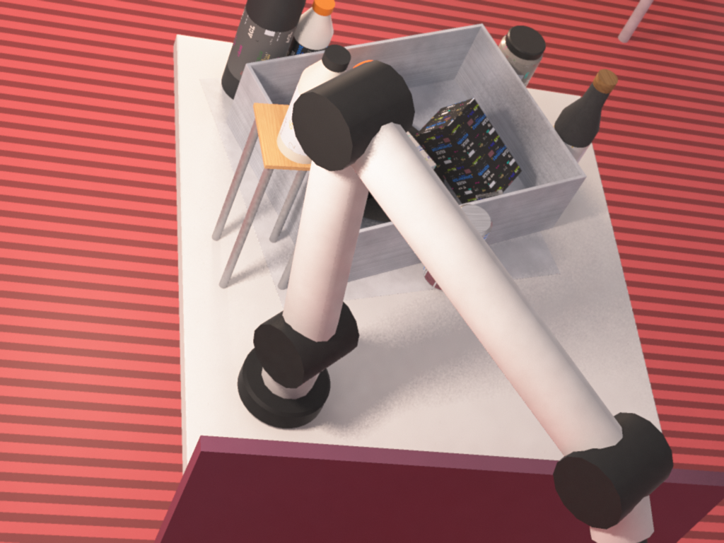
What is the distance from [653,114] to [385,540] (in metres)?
2.060

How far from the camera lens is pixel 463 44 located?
2.164 meters

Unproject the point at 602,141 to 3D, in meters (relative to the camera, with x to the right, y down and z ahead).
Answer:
(0.583, -0.316, 3.496)

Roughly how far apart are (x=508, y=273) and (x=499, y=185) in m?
0.568

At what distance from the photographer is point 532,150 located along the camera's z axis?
6.920 ft

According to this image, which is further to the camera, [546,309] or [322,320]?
[546,309]

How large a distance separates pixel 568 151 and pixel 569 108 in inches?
2.41

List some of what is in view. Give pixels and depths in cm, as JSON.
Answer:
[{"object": "box", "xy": [468, 151], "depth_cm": 200.1}]

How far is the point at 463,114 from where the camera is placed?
200.3cm

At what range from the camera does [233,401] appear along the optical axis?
1.775 m

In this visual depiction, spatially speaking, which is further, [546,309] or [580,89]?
[580,89]

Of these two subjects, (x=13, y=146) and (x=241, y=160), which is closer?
(x=241, y=160)

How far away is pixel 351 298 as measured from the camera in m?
1.924

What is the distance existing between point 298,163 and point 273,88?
365 millimetres

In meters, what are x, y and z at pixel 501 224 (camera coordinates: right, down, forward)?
(0.195, -0.066, 2.020)

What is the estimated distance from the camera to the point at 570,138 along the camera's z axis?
80.70 inches

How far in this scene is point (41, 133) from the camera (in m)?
2.985

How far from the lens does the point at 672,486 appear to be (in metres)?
1.770
